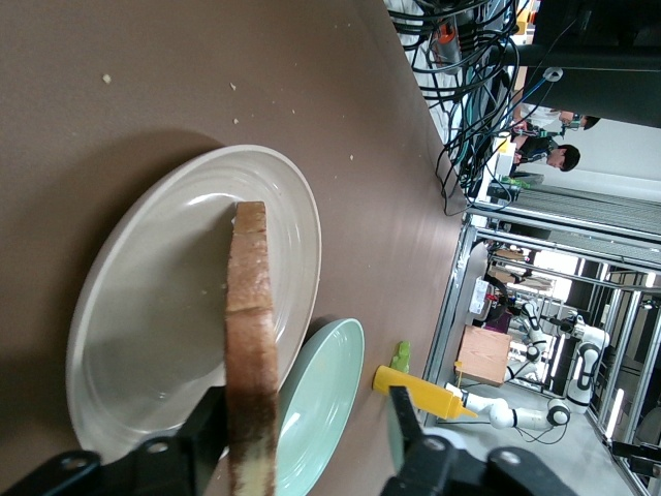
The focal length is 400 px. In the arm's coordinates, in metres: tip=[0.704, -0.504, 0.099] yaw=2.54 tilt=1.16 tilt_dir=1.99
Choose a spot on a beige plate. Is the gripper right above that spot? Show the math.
Beige plate: at (146, 340)
Going straight down, the gripper lands at: (142, 331)
Error right in the image ≈ 0.000 m
Error up in the image ≈ -0.007 m
Image right, in the arm's axes = (cos(yaw), sin(yaw)) = (cos(2.54), sin(2.54)) = (-0.824, 0.566)
Image up, in the arm's axes = (-sin(yaw), cos(yaw)) = (-0.566, -0.824)
Move = error right × image right + error up × image up = 0.000 × (-0.824, 0.566) + (-0.007) × (-0.566, -0.824) = (0.004, 0.006) m
Goal = tip + move = (0.704, -0.504) + (0.004, 0.006) = (0.708, -0.498) m
Distance to move = √(0.004² + 0.006²) = 0.007 m
Lined up (within 0.02 m)? 0.007 < 0.02, so yes
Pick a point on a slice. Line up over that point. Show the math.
Slice: at (251, 351)
Going straight down, the gripper lands at: (142, 331)
Error right in the image ≈ -0.014 m, after correcting for the viewing angle (in raw pixels, the point is right of the landing spot)
Error up in the image ≈ 0.038 m, after correcting for the viewing angle (in raw pixels, the point is below the landing spot)
Image right, in the arm's axes = (cos(yaw), sin(yaw)) = (cos(2.54), sin(2.54)) = (-0.824, 0.566)
Image up, in the arm's axes = (-sin(yaw), cos(yaw)) = (-0.566, -0.824)
Move = error right × image right + error up × image up = -0.014 × (-0.824, 0.566) + 0.038 × (-0.566, -0.824) = (-0.010, -0.039) m
Goal = tip + move = (0.704, -0.504) + (-0.010, -0.039) = (0.694, -0.543) m
Distance to move = √((-0.010)² + (-0.039)²) = 0.040 m
Lined up before the move (within 0.02 m)? 0.040 ≥ 0.02, so no
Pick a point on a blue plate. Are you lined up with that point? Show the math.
Blue plate: at (317, 393)
Going straight down, the gripper lands at: (142, 331)
Error right in the image ≈ 0.163 m
Error up in the image ≈ -0.244 m
Image right, in the arm's axes = (cos(yaw), sin(yaw)) = (cos(2.54), sin(2.54)) = (-0.824, 0.566)
Image up, in the arm's axes = (-sin(yaw), cos(yaw)) = (-0.566, -0.824)
Move = error right × image right + error up × image up = 0.163 × (-0.824, 0.566) + (-0.244) × (-0.566, -0.824) = (0.004, 0.293) m
Goal = tip + move = (0.704, -0.504) + (0.004, 0.293) = (0.708, -0.211) m
Distance to move = √(0.004² + 0.293²) = 0.293 m
Lined up (within 0.02 m)? 0.293 ≥ 0.02, so no
